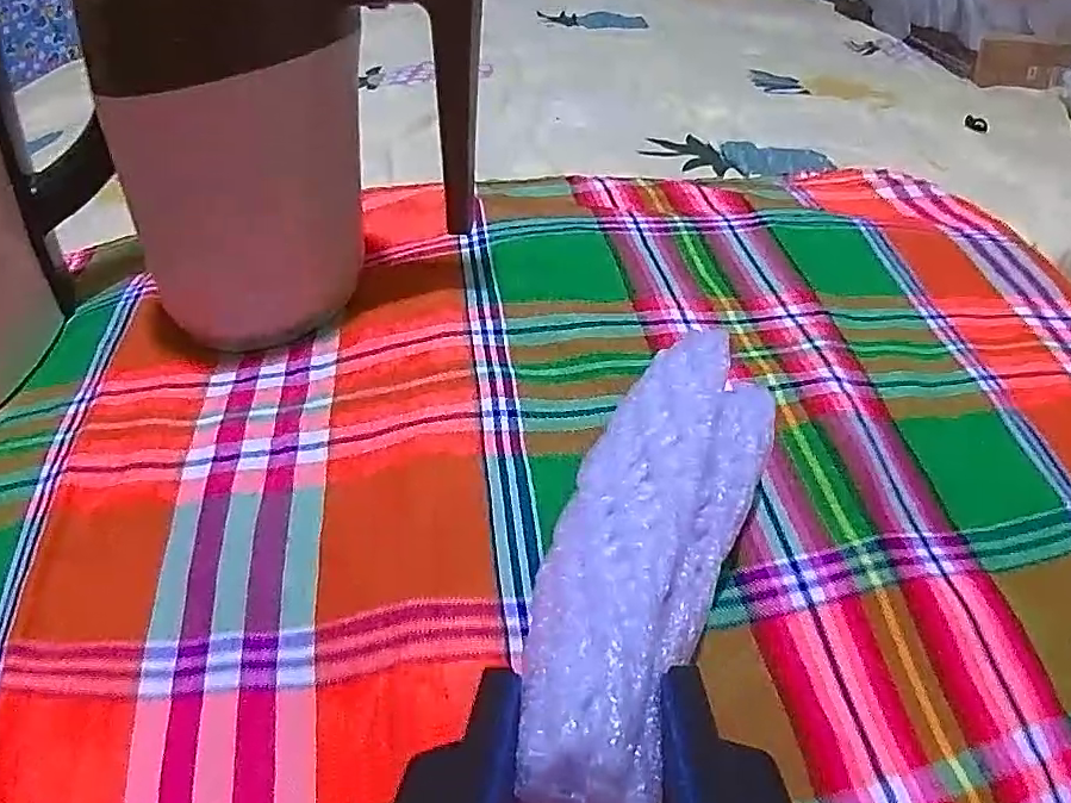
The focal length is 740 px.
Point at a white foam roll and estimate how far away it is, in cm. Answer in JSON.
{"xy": [665, 497], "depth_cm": 13.7}
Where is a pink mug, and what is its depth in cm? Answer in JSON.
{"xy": [236, 139], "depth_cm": 16.3}
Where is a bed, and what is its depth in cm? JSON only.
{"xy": [724, 68], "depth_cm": 74.9}
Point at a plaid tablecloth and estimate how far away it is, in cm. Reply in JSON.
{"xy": [129, 570], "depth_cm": 15.3}
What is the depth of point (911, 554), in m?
0.17
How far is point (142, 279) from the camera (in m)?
0.24
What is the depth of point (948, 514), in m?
0.18
